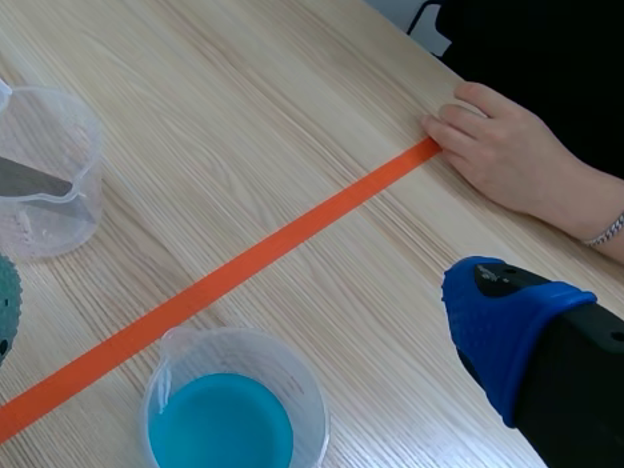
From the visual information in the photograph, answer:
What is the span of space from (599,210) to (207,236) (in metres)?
0.334

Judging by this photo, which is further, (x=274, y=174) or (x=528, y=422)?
(x=274, y=174)

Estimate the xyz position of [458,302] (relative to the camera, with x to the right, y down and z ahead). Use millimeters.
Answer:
(30, 14, 110)

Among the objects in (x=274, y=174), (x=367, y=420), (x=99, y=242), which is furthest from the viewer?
(x=274, y=174)

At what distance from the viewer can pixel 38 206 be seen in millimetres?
295

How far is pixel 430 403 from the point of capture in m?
0.371

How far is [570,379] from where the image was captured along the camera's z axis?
81 mm

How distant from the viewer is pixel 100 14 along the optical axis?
51.7 centimetres

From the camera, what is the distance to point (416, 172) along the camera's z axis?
1.628 ft

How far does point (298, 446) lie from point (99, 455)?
12.1 cm

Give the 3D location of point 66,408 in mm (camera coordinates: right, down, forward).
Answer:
(-153, 109, 309)

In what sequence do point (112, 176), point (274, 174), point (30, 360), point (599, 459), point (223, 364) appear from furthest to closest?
point (274, 174)
point (112, 176)
point (30, 360)
point (223, 364)
point (599, 459)

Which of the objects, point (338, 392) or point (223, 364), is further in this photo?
point (338, 392)

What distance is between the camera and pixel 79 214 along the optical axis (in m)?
0.327

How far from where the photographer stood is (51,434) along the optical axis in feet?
0.982

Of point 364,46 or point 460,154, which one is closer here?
point 460,154

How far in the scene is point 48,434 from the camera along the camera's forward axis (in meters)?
0.299

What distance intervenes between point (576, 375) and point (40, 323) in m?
0.340

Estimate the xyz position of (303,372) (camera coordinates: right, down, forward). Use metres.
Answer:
(-0.005, 0.075, 0.277)

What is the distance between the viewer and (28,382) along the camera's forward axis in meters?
0.312

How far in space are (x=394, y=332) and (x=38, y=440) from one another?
9.93 inches

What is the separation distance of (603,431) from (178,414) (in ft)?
0.878

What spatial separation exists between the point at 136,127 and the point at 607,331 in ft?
1.416
